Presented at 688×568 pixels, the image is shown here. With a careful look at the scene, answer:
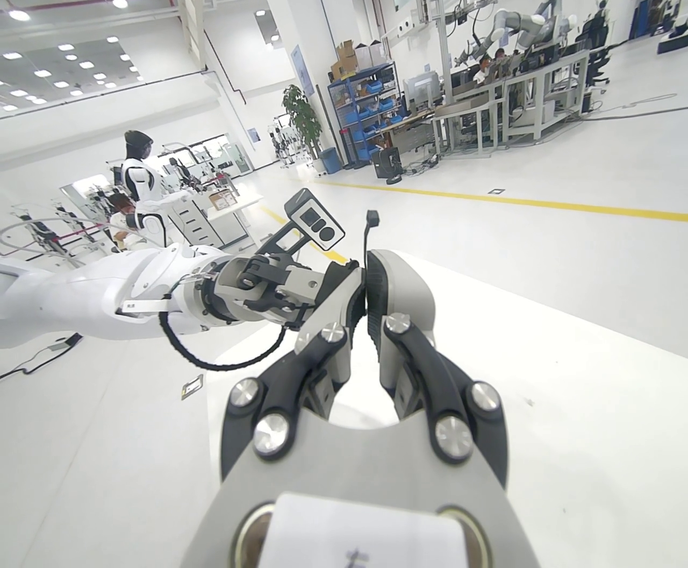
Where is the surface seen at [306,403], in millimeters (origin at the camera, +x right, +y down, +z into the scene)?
(-18, 42, 72)

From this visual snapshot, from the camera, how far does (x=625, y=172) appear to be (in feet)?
6.351

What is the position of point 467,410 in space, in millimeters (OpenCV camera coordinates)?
(29, 40, 67)

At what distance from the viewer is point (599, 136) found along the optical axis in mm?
2659

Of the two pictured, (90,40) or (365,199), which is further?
(90,40)

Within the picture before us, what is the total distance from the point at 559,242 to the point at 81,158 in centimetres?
773.3

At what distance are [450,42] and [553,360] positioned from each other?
4.841 meters

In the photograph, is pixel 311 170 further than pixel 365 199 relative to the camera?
Yes

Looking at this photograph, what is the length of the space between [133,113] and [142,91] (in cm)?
48.3

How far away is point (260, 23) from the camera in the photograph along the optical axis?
17.181ft

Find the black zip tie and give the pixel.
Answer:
(373, 219)

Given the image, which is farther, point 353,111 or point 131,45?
point 131,45

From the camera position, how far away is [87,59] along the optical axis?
14.867 ft

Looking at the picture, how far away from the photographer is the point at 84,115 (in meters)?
4.564

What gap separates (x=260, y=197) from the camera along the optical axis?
2.594 meters

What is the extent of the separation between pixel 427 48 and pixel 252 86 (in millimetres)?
4008

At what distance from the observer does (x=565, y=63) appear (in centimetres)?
281.1

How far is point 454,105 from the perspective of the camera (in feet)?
10.972
